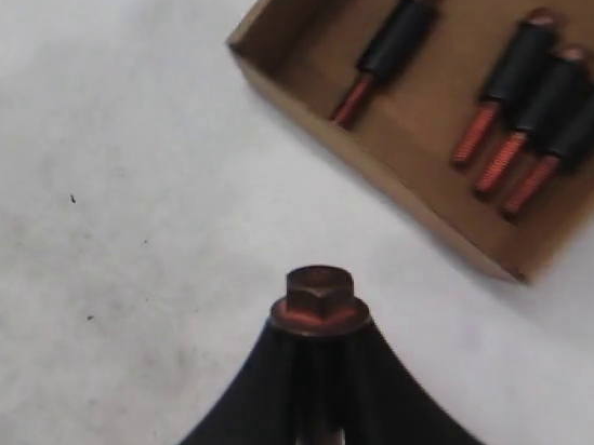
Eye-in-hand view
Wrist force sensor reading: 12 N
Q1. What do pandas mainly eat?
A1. Pandas mainly eat bamboo.

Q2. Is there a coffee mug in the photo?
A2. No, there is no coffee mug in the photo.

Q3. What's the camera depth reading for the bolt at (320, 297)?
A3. 9.6 centimetres

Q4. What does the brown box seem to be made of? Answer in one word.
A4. Cardboard

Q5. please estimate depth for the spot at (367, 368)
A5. 9.1 centimetres

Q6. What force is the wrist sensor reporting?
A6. The wrist sensor is reporting 12 N.

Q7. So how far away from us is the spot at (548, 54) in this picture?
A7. 22.6 centimetres

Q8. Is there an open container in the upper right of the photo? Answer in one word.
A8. Yes

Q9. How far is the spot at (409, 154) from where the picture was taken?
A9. 23.8 centimetres

